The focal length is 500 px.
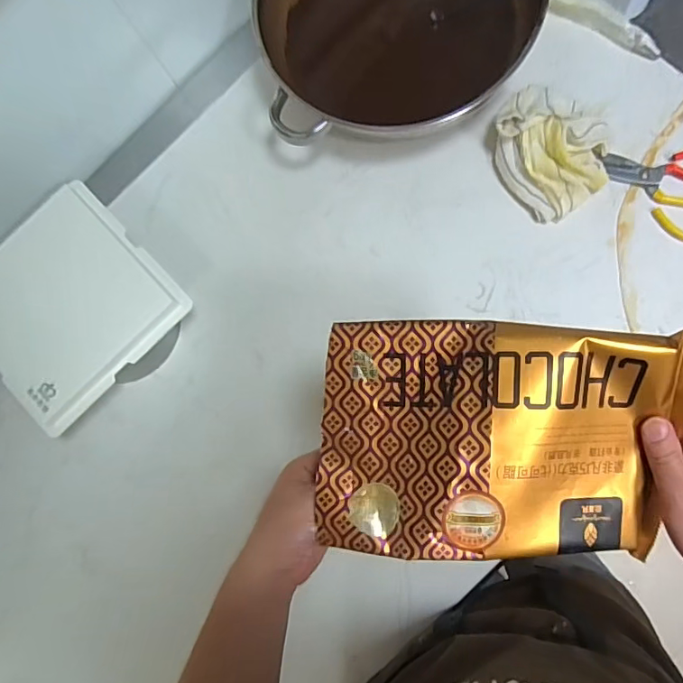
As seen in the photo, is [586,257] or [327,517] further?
[586,257]

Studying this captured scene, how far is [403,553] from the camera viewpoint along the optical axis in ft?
1.147

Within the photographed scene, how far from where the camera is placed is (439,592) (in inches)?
22.63

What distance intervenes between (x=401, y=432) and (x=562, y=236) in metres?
0.402

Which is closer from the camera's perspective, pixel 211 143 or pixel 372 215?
pixel 372 215

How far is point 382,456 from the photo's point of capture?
38.0 cm

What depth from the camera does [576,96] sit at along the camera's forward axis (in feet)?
2.182

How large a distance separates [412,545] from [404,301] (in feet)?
1.238

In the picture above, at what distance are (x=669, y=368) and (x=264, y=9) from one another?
26.01 inches

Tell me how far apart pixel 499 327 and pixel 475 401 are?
0.189ft

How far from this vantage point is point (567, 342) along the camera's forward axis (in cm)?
34.1

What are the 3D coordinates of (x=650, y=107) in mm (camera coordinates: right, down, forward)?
(405, -302, 646)

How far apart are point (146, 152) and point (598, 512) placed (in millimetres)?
827

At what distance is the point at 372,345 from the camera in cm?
38.9

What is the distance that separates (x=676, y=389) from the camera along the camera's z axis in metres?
0.338

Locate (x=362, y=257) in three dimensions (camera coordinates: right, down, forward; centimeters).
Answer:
(3.3, -10.9, 68.9)

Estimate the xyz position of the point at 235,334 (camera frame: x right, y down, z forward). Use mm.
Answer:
(-136, -5, 694)

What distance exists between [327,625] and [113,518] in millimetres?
324

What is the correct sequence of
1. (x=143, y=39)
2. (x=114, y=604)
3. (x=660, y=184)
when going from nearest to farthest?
(x=660, y=184) < (x=114, y=604) < (x=143, y=39)

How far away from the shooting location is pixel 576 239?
0.626 meters

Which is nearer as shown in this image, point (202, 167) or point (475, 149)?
point (475, 149)

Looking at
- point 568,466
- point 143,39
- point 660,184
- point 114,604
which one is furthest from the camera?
point 143,39

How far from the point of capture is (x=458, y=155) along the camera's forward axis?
27.05 inches
